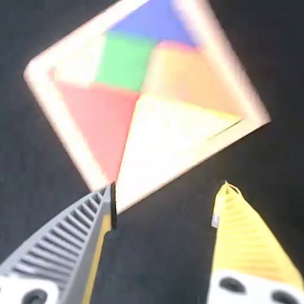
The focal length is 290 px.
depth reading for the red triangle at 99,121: 20.1 centimetres.
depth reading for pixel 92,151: 20.3 centimetres.
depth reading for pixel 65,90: 20.1 centimetres.
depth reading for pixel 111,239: 21.2 centimetres.
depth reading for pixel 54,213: 21.2 centimetres.
